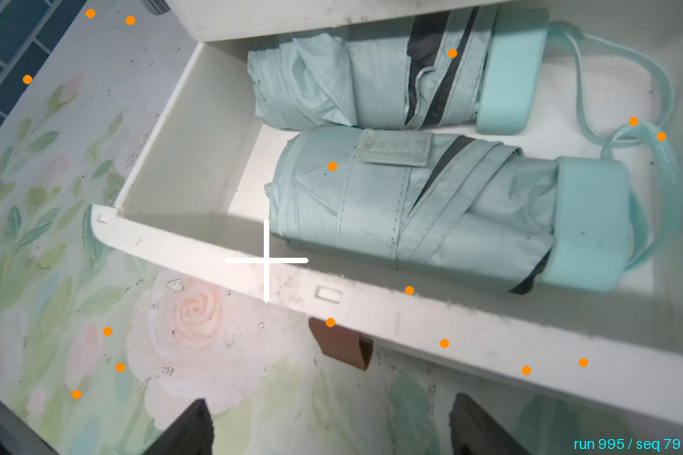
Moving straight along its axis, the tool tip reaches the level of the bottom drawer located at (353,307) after 0.9 cm.
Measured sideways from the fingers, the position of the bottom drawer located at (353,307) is 0.9 cm to the right.
